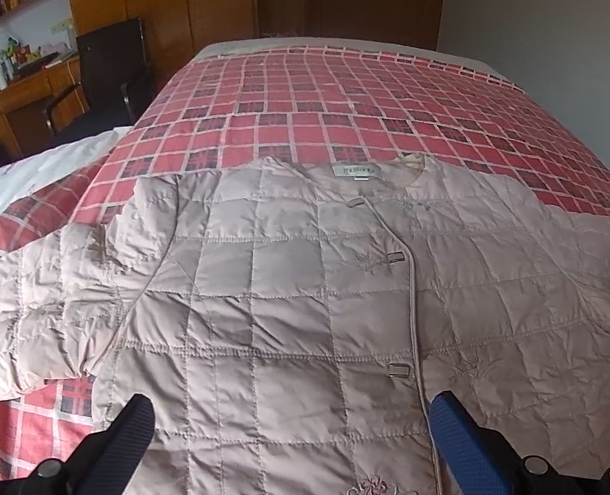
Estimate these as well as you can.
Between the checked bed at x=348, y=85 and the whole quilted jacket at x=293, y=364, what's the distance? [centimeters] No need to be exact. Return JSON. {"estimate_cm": 58}
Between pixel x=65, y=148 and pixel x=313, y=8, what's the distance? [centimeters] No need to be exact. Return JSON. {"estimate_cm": 184}
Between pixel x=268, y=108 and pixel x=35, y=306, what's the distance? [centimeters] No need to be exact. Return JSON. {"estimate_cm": 44}
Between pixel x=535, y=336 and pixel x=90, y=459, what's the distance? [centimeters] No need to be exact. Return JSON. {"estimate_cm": 30}
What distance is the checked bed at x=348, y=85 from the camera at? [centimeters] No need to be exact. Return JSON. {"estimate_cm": 63}
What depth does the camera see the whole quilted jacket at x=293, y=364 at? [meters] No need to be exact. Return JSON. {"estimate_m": 0.22}
